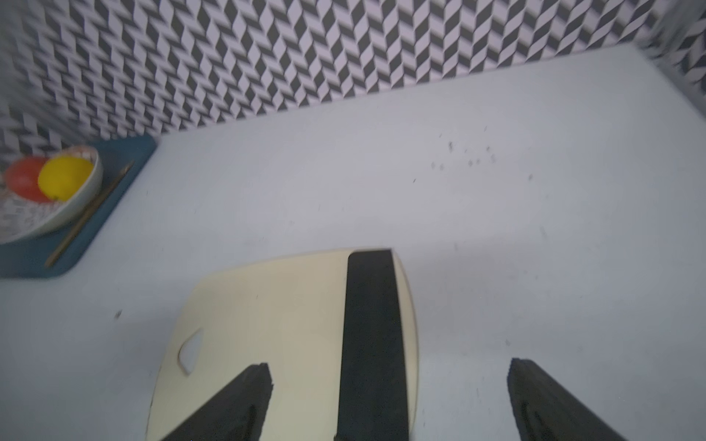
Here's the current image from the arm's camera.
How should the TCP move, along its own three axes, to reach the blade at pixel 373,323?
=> Right 0.8 cm, down 11.2 cm, forward 12.6 cm
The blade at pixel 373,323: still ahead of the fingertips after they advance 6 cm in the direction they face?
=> Yep
